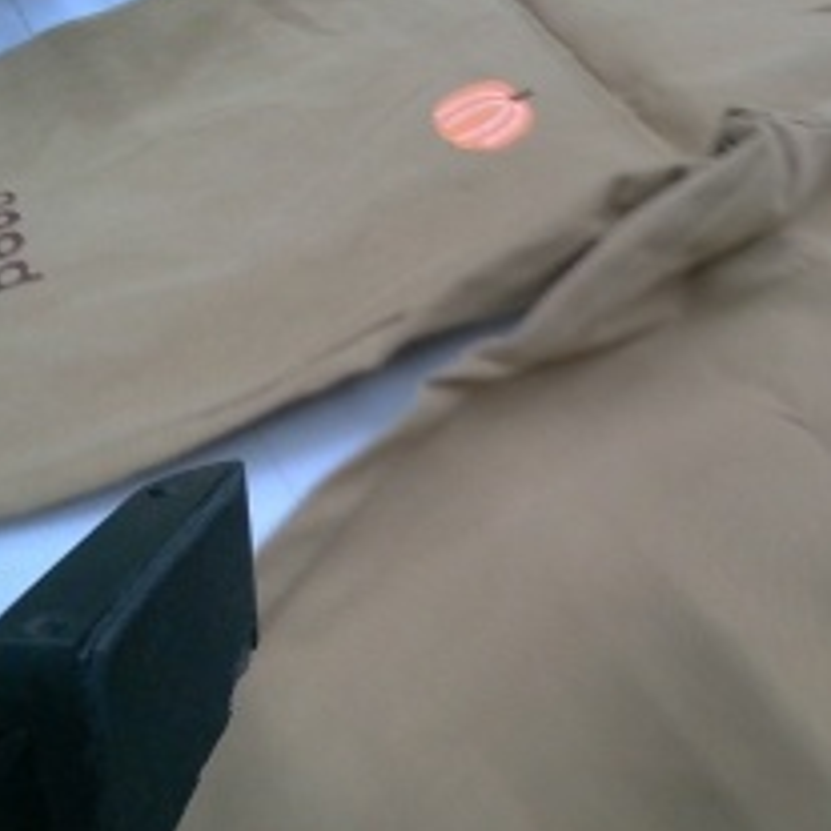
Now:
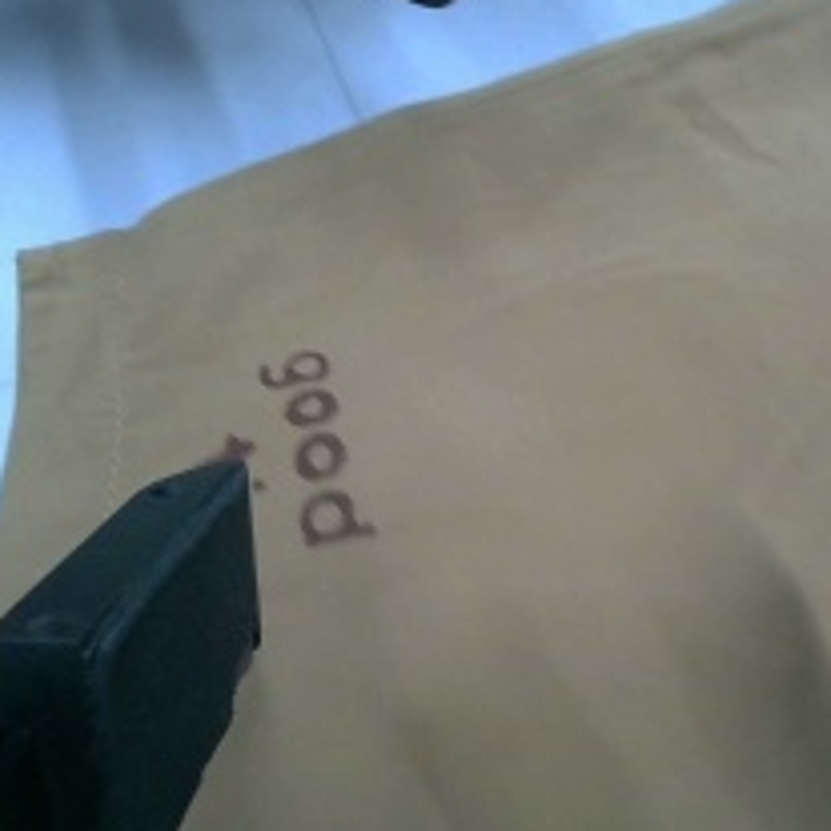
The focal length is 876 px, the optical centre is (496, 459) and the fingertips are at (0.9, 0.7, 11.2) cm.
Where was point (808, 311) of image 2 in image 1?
[344, 112]
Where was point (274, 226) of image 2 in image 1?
out of view
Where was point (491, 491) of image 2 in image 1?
[126, 243]
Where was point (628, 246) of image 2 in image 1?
[227, 95]
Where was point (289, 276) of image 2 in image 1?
out of view
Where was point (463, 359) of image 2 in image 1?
[110, 175]
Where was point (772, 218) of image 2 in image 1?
[326, 65]
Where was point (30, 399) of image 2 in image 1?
out of view
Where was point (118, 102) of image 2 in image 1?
out of view
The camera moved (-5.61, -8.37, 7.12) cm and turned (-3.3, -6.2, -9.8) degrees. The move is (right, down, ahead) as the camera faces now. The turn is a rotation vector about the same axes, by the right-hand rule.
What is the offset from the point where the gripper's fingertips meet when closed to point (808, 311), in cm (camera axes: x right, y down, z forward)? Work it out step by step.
In image 1: (344, 112)
Lens distortion: small
Without the rotation = (344, 112) rotated by (3.3, 6.2, 9.8) degrees = (503, 43)
Disparity in x = 503 - 808 = -305 px
Pixels from centre = 503 - 496 = 7 px
Depth = (focal length * move right - pixels from centre * move ahead) / disparity = (876 * (-5.61) - 7 * 7.12) / (-305) = (-4914.36 - 49.84) / (-305) = -4964.2 / (-305) = 16.3 cm
Right of the camera = (x - centre x) * depth / focal length = (808 - 496) * 16.3 / 876 = 5.8 cm
Down from the camera = (y - centre y) * depth / focal length = (311 - 459) * 16.3 / 876 = -2.8 cm
Offset = (right, down, depth) - fingertips = (5.8, -2.8, 16.3) - (0.9, 0.7, 11.2) = (4.9, -3.5, 5.1) cm
Would closing now pinch that exact spot? no
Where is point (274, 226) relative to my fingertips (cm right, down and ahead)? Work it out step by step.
In image 1: out of view, so can't triangulate
Estimated depth: about 18.3 cm
Right of the camera = (x - centre x) * depth / focal length = (274 - 496) * 18.3 / 876 = -4.6 cm
Down from the camera = (y - centre y) * depth / focal length = (226 - 459) * 18.3 / 876 = -4.9 cm
Offset = (right, down, depth) - fingertips = (-4.6, -4.9, 18.3) - (0.9, 0.7, 11.2) = (-5.5, -5.6, 7.1) cm
Would closing now pinch that exact spot? no
